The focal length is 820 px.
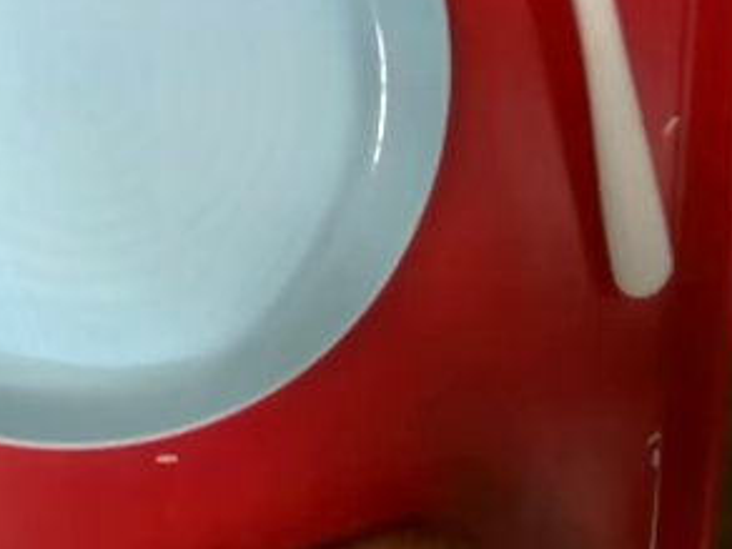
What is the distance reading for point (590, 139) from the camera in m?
0.262

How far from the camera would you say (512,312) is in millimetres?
264

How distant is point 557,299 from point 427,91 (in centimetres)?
8.3

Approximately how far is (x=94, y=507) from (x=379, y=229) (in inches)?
4.56

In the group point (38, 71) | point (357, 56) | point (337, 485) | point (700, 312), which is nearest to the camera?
point (38, 71)

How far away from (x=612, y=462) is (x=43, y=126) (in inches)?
8.47

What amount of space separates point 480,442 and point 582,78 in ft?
0.392

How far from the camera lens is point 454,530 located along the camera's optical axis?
26.9 cm

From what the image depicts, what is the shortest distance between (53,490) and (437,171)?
143 millimetres

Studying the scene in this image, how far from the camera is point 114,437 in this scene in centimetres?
21.2

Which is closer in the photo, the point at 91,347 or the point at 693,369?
the point at 91,347

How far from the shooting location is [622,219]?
0.265 meters

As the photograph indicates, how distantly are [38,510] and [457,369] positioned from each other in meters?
0.133

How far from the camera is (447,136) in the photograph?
246 millimetres

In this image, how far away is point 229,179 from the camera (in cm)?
22.4

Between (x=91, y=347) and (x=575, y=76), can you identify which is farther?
(x=575, y=76)

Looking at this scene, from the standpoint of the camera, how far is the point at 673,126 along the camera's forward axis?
27.1 cm

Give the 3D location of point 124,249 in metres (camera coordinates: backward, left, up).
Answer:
(-0.218, 0.066, 0.007)

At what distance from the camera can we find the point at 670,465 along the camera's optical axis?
11.58 inches

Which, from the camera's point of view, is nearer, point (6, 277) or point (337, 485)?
point (6, 277)

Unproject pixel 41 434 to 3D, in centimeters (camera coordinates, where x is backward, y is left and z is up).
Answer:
(-20.8, 8.6, -4.2)

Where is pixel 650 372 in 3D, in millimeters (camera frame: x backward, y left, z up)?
(-286, -98, -34)

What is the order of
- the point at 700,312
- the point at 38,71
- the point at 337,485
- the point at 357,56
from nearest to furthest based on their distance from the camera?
the point at 38,71 < the point at 357,56 < the point at 337,485 < the point at 700,312
